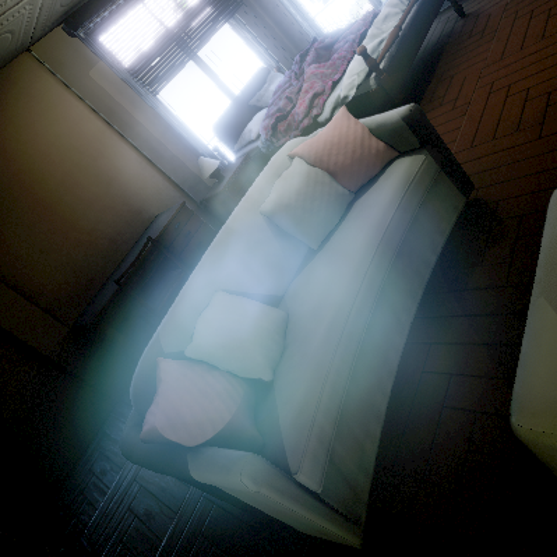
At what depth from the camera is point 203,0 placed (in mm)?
5038

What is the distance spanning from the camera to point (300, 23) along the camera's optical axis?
5721mm

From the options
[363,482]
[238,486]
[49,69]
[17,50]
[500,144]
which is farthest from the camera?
[49,69]

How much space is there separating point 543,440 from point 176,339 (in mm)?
1380

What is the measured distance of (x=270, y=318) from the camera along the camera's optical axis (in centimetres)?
206

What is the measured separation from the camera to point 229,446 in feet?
5.57

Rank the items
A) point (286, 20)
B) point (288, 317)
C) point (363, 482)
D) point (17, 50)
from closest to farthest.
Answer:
point (363, 482) → point (288, 317) → point (17, 50) → point (286, 20)

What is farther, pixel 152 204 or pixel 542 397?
pixel 152 204

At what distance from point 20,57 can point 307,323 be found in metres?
4.03

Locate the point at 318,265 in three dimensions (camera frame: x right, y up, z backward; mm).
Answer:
(195, 71, -2256)

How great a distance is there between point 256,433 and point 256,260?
86 centimetres

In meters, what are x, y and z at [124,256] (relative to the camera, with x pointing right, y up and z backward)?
(-1.57, 0.24, -4.47)

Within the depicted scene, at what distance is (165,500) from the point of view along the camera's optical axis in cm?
283

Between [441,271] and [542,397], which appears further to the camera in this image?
[441,271]

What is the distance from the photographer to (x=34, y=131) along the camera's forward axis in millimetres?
4020

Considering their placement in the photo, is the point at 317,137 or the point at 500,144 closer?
the point at 317,137

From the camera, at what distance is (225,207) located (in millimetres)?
4857

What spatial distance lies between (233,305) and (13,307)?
275 cm

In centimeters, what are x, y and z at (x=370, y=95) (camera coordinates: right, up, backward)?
(76, 152, -360)

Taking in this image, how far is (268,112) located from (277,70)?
55.6 inches

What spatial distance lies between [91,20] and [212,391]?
4.26 m

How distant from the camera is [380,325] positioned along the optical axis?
205 cm

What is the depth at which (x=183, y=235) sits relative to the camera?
164 inches
